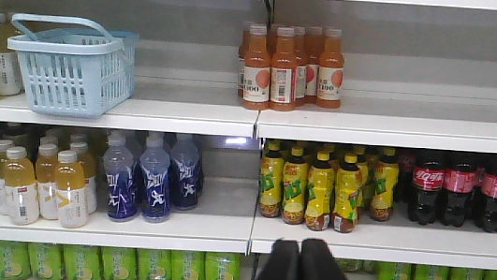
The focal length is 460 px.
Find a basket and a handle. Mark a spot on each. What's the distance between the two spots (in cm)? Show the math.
Basket: pixel (76, 69), depth ≈ 92.3 cm
Handle: pixel (20, 17), depth ≈ 90.2 cm
Gap across the image ≈ 13.8 cm
Depth gap = 92.3 − 90.2 = 2.1 cm
Total distance = √(gap across the image² + depth gap²) = √(13.8² + 2.1²) = 14.0 cm
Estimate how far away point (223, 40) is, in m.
1.29
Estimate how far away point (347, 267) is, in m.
1.46
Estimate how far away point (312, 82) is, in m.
1.21
